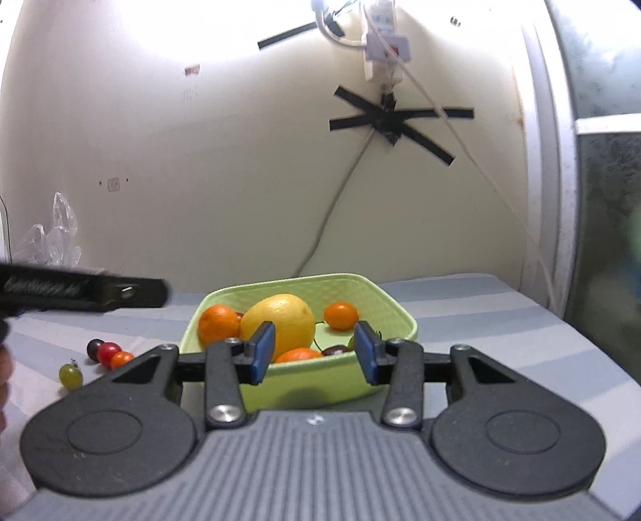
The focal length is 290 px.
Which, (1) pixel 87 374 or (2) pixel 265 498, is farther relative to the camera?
(1) pixel 87 374

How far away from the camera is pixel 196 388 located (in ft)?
0.713

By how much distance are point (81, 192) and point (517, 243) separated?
33.21 inches

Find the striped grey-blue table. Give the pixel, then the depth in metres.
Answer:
[501, 320], 0.280 metres

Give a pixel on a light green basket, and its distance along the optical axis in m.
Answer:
(394, 311), 0.233 m

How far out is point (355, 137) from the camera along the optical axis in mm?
413

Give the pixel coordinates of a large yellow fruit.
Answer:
(281, 318)

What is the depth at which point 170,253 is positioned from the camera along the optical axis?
487mm

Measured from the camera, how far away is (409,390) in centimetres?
6.6

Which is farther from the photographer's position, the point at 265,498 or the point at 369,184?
the point at 369,184

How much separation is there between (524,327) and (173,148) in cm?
55.8

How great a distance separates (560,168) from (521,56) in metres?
0.198

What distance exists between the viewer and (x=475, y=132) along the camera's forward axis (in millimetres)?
391

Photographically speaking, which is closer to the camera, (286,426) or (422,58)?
(286,426)

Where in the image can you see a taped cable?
(390, 120)

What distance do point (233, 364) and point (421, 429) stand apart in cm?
5.4

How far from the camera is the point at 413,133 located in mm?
399

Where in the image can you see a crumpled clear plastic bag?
(52, 241)

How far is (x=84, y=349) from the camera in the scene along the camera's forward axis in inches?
10.98

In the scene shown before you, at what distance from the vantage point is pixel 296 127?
0.417 meters

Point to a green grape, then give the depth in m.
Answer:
(70, 376), 0.196 m

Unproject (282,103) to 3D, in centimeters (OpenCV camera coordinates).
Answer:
(-4.7, -23.5, 40.9)

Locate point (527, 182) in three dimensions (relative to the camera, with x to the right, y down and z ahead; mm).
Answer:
(361, -128, 397)
